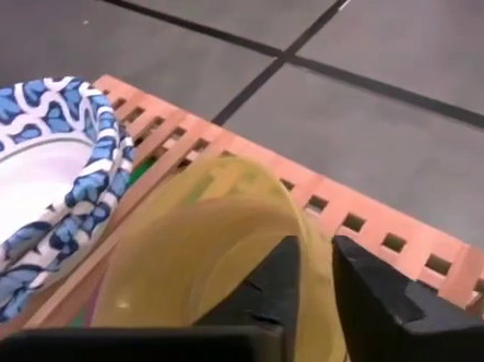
How far must I push the gripper forward so the fingertips line up with the white bowl seen at (36, 145)? Measure in inches. Reply in plain English. -> Around 7.0 in to go.
Align with the white bowl seen at (36, 145): left or right? Reply in plain English. -> The answer is left.
